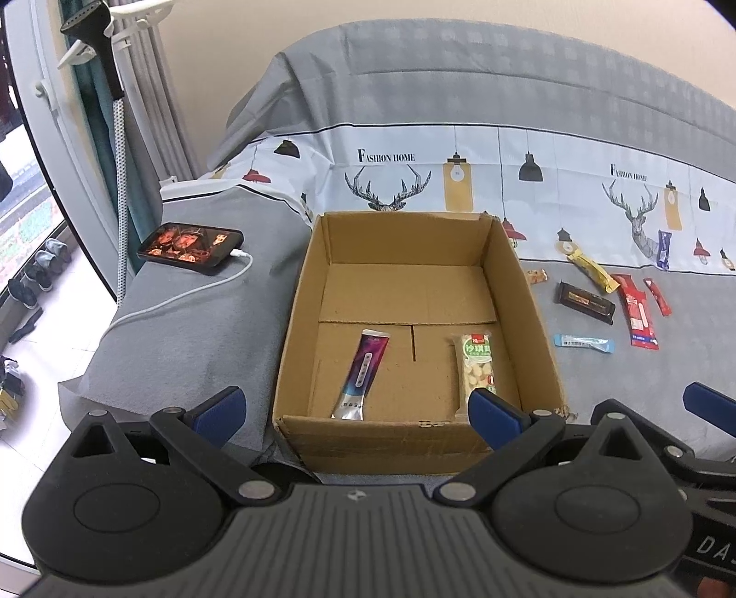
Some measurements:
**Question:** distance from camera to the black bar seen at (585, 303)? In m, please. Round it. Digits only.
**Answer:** 0.50

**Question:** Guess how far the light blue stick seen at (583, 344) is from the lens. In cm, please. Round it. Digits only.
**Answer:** 45

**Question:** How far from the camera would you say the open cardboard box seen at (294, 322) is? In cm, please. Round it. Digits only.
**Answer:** 37

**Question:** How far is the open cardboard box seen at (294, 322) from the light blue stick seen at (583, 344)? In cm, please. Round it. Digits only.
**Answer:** 43

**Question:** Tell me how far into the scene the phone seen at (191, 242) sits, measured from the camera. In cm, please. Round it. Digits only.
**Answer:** 42

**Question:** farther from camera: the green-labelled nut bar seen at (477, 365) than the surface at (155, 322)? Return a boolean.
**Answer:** True

